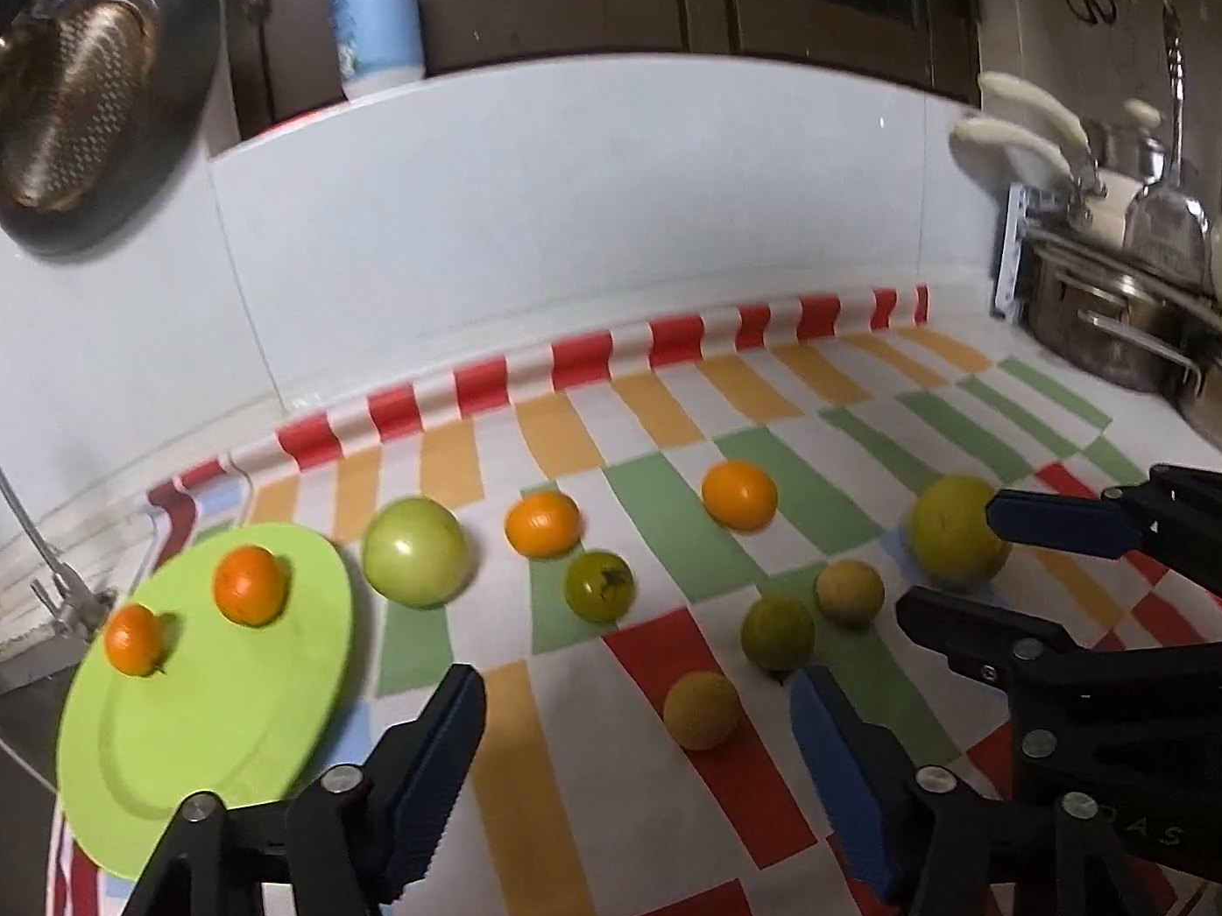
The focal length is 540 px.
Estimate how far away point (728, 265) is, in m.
0.391
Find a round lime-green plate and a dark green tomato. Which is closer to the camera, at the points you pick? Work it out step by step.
Round lime-green plate: pixel (205, 727), depth ≈ 18.0 cm
Dark green tomato: pixel (598, 585), depth ≈ 20.8 cm
Compare the depths: 18.0 < 20.8
Closer to the camera: round lime-green plate
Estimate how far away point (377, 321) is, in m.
0.326
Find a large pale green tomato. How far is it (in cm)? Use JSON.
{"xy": [416, 552], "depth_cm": 21.3}
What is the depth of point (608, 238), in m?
0.348
